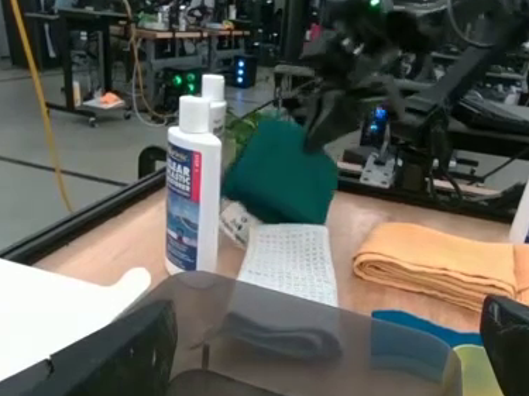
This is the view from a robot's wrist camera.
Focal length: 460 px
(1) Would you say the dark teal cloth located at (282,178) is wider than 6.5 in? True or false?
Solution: False
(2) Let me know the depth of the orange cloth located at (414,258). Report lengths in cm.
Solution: 49.9 cm
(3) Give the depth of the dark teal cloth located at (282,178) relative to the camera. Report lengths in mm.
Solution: 546 mm
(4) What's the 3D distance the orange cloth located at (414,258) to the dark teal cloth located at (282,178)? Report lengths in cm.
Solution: 17.7 cm
